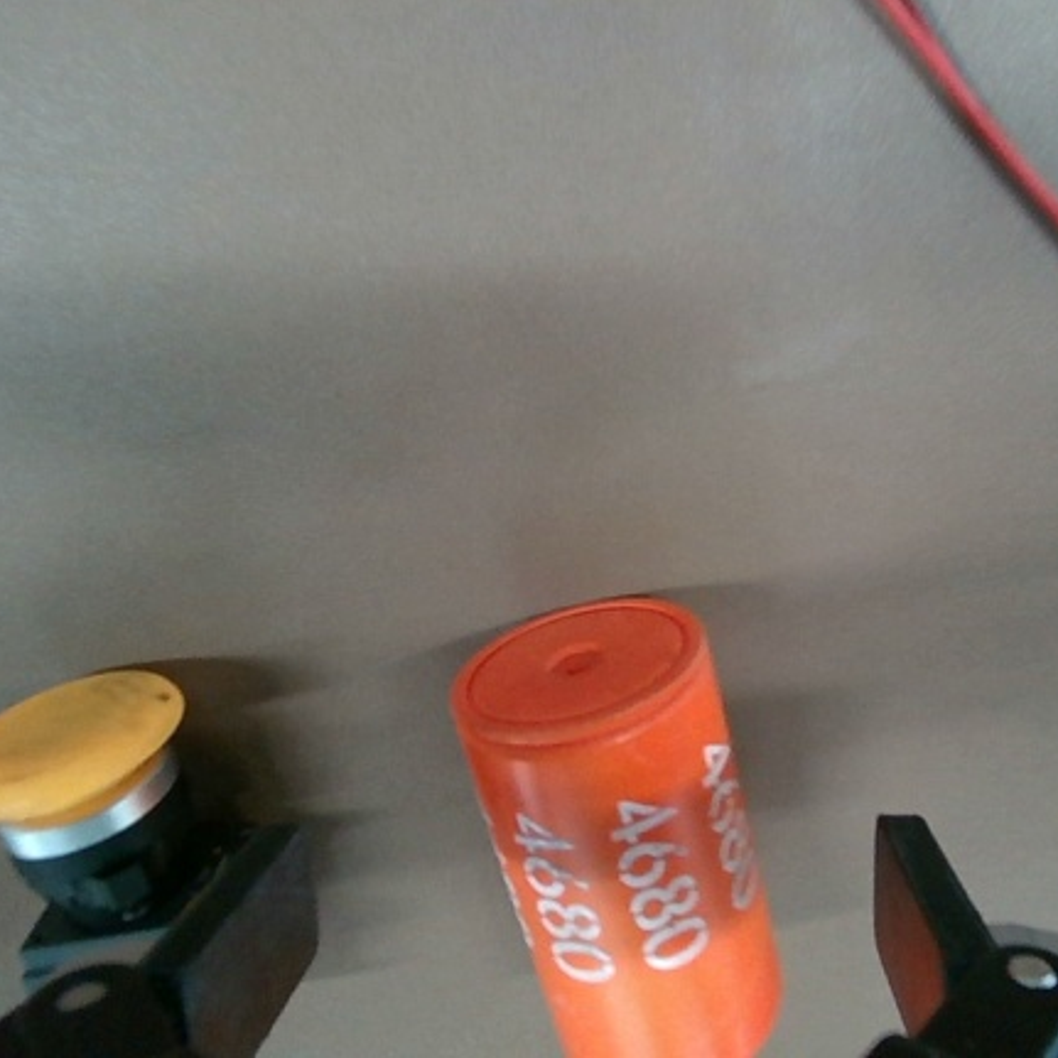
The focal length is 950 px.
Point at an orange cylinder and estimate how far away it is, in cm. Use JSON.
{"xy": [617, 823], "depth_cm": 15.2}
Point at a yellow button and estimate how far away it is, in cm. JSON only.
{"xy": [77, 776], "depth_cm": 16.0}
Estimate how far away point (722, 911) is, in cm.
16.6
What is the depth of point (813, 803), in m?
0.21
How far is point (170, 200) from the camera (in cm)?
16.0
